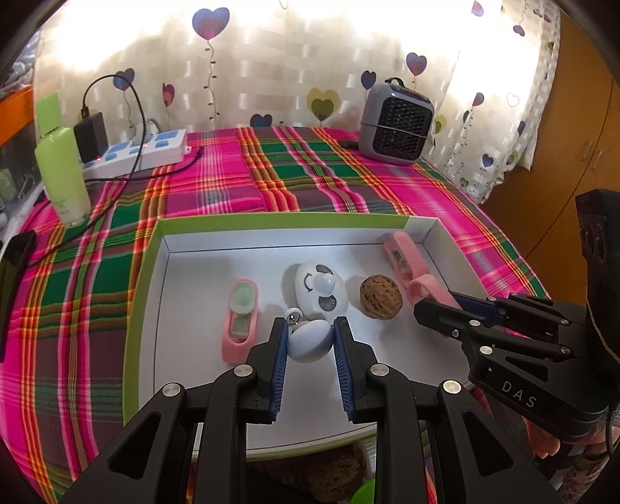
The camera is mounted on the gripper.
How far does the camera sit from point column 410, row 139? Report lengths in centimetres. 31.8cm.
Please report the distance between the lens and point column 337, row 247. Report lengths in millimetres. 201mm.
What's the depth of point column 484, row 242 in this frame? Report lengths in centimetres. 26.5cm.
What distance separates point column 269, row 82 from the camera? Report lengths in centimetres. 34.4cm.
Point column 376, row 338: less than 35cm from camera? Yes.
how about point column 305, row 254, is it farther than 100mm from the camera Yes.
